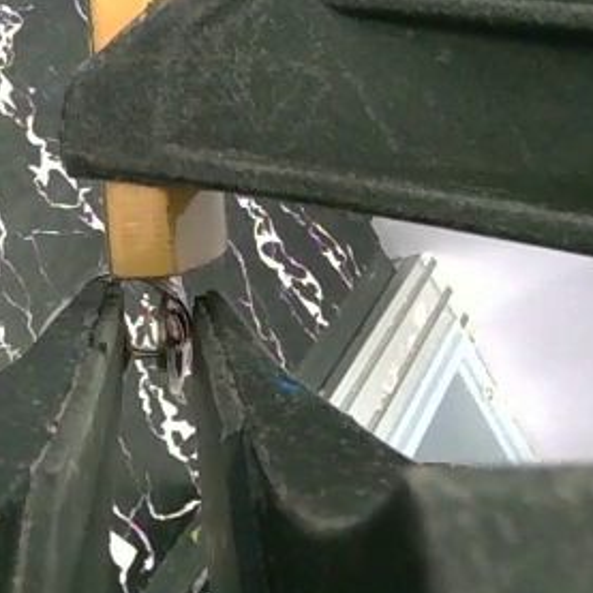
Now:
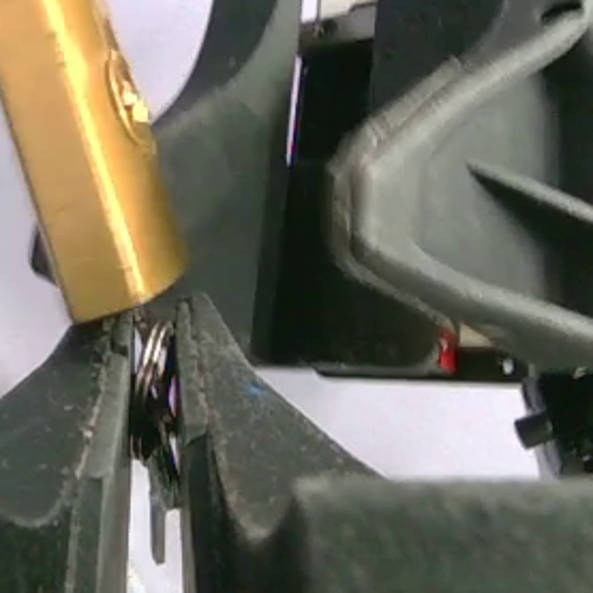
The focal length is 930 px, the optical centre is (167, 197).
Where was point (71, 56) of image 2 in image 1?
moved
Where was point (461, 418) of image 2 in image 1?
out of view
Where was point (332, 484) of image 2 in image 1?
on the gripper
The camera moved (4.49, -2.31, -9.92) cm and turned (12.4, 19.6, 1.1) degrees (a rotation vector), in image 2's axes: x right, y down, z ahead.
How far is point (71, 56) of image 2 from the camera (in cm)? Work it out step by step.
Match in image 1: it moved, so can't triangulate
Depth by eye ≈ 11.0 cm
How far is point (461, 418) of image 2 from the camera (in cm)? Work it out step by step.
Match in image 1: out of view, so can't triangulate
Depth by eye ≈ 75.7 cm
